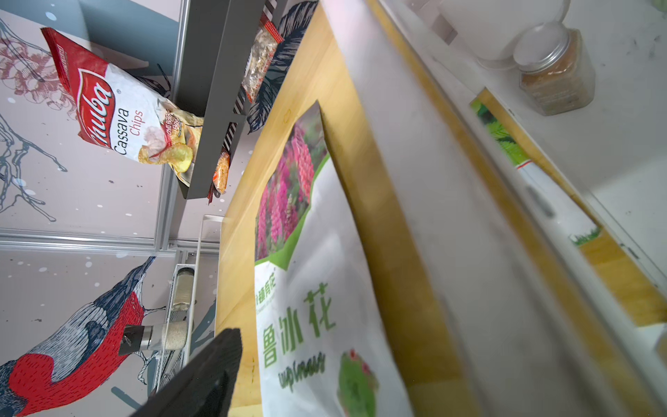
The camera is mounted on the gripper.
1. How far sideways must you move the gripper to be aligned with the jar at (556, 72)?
Right by 22.6 cm.
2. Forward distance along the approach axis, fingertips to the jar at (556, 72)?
21.2 cm.
